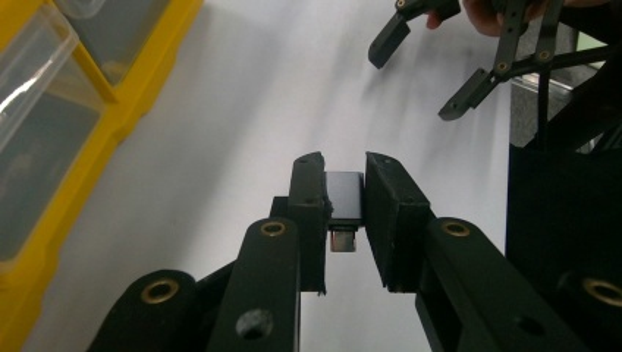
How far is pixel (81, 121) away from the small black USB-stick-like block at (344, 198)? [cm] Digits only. 17.7
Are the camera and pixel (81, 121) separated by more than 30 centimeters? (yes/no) no
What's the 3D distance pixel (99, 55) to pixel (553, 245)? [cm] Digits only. 35.1
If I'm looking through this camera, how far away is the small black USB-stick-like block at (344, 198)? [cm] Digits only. 10.0
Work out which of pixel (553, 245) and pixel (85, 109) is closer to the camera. pixel (85, 109)
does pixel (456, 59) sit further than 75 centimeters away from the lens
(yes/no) no
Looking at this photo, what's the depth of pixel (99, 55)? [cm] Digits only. 18.4
